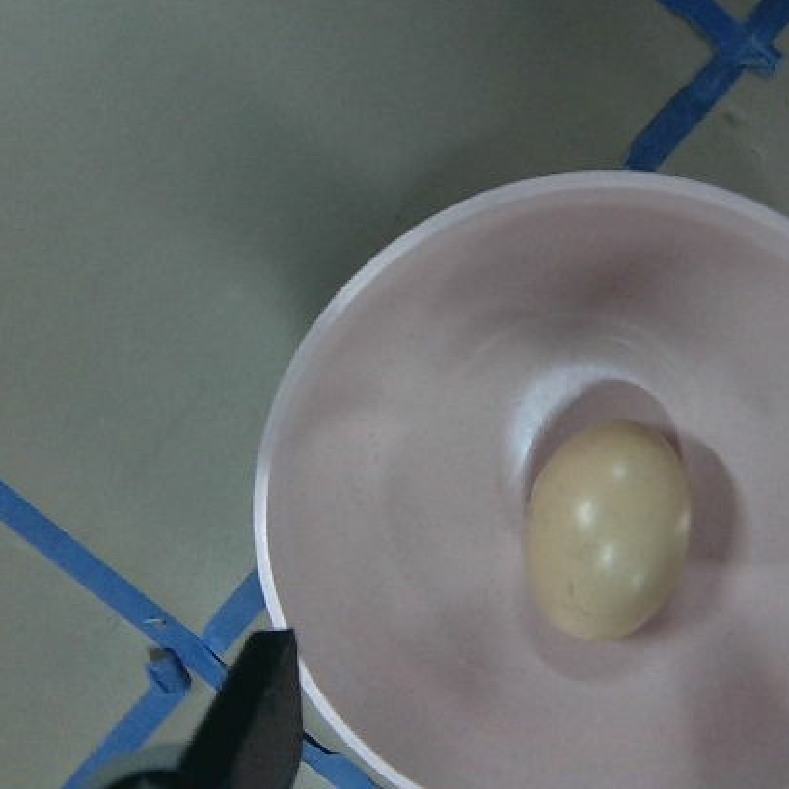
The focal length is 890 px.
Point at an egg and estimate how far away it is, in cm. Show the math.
Position in the image: (608, 517)
Endpoints: (608, 423), (608, 637)
Size in pixels = 637 - 423 = 214 px
Real size: about 5.4 cm
Depth = focal length * real size / size in pixels = 890 * 5.4 / 214 = 22.5 cm
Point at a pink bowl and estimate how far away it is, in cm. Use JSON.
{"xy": [560, 301], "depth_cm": 23.7}
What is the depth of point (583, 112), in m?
0.242
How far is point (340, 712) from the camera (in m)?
0.199
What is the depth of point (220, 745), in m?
0.113
